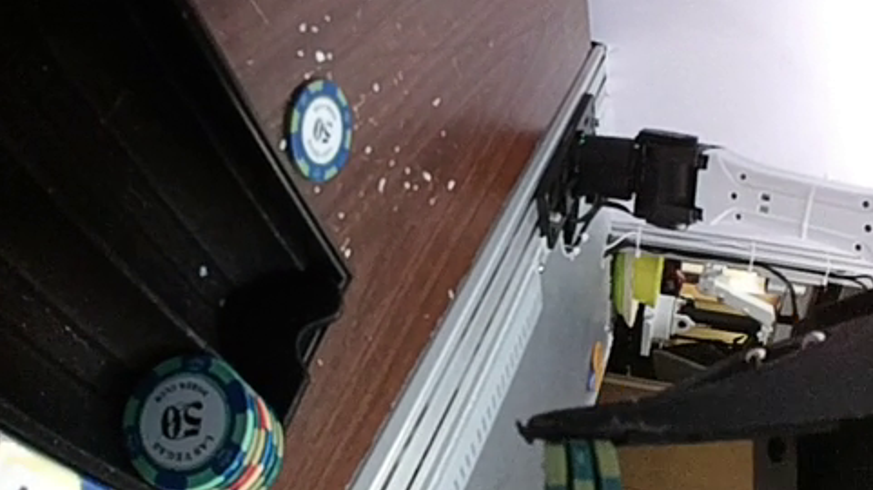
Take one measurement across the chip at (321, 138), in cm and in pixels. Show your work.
Real span ≈ 4.0 cm
Edges: (321, 80), (321, 182)
Apparent span = 182 − 80 = 102 px
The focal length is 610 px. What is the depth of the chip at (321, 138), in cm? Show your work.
Distance = focal length × real span / apparent span = 610 × 4.0 / 102 = 23.9 cm
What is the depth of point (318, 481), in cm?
26.7
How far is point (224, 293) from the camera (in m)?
0.19
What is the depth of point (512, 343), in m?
0.51
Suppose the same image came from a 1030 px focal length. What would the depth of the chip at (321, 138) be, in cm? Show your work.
Distance = focal length × real span / apparent span = 1030 × 4.0 / 102 = 40.4 cm
